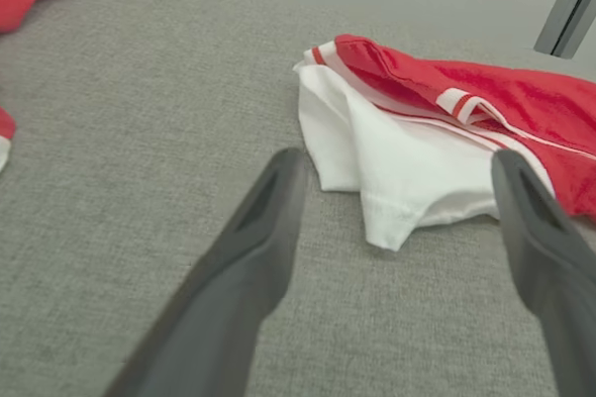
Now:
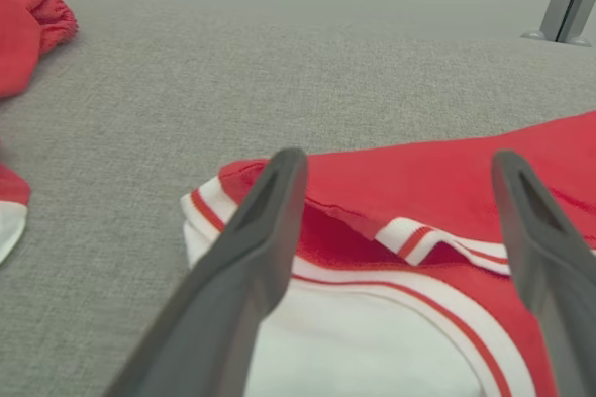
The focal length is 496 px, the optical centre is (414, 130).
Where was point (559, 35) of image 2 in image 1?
[554, 49]
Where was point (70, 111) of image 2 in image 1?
[64, 55]
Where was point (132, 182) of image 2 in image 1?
[125, 131]
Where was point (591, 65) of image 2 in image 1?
[590, 78]
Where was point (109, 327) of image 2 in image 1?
[89, 272]
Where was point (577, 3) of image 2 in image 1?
[573, 25]
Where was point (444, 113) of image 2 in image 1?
hidden
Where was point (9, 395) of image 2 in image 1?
out of view
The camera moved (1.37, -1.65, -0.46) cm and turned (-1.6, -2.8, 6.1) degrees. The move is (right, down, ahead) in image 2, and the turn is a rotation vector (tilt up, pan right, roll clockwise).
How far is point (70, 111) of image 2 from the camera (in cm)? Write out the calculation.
Same point in image 1: (64, 55)
Lens distortion: too large to triangulate
Estimated depth ~ 25.4 cm
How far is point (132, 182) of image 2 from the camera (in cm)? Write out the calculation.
Same point in image 1: (125, 131)
Lens distortion: small
Corrected for the turn = (125, 131) rotated by (1.6, 2.8, -6.1) degrees = (158, 146)
Disparity in y = 146 - 182 = -36 px
Pixels from centre = 146 - 130 = 16 px
Depth = (focal length * move down - pixels from centre * move ahead) / disparity = (496 * (-1.65) - 16 * (-0.46)) / (-36) = (-818.4 - (-7.36)) / (-36) = -811.04 / (-36) = 22.5 cm
